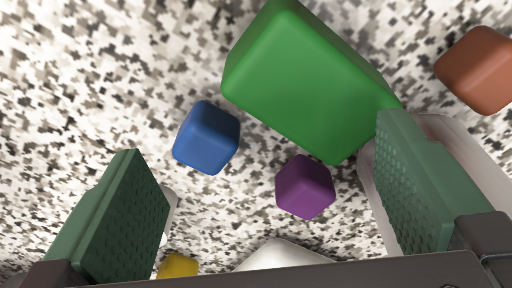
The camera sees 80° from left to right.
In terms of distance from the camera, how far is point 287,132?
0.457ft

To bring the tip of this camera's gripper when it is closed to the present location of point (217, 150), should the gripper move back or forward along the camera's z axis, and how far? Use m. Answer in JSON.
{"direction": "forward", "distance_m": 0.028}

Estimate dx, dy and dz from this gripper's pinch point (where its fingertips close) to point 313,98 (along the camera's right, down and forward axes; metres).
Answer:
(0.022, -0.028, -0.003)

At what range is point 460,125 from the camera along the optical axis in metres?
0.176

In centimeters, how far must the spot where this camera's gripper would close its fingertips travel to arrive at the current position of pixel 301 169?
5.8

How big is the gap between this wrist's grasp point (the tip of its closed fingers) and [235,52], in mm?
52

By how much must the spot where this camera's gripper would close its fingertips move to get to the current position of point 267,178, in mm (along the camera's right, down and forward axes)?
(6, 15, 82)

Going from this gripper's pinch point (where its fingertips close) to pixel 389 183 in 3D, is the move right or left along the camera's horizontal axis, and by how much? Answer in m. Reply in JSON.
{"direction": "right", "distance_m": 0.046}

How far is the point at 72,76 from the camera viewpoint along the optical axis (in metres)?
0.167

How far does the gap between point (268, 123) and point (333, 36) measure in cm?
4.7

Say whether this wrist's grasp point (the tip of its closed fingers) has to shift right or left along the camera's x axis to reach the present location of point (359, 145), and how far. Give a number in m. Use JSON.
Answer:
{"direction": "right", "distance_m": 0.047}

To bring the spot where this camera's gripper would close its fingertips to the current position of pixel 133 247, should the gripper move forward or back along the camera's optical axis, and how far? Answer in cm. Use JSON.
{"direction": "back", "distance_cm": 1.9}

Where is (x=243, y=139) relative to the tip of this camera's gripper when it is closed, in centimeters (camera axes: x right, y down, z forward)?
(-1.0, -1.2, 6.1)

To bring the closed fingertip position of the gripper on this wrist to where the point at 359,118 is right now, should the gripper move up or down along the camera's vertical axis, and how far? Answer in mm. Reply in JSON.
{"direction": "up", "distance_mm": 20}

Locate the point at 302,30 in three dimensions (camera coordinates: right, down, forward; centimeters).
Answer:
(1.7, -4.1, 11.1)

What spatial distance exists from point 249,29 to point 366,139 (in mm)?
73

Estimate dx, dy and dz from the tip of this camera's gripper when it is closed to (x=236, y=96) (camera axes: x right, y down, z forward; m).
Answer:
(-0.010, -0.029, -0.003)

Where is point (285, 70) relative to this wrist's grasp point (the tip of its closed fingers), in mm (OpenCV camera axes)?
(10, -38, -11)

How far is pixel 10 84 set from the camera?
17.0cm
